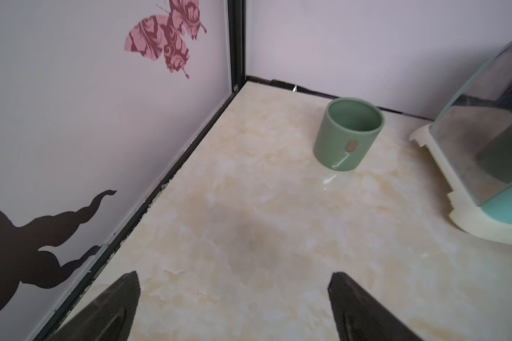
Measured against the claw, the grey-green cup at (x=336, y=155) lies right.
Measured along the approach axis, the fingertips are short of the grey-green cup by 0.23 m.
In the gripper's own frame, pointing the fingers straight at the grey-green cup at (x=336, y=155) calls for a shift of 0.16 m right and 0.04 m down.
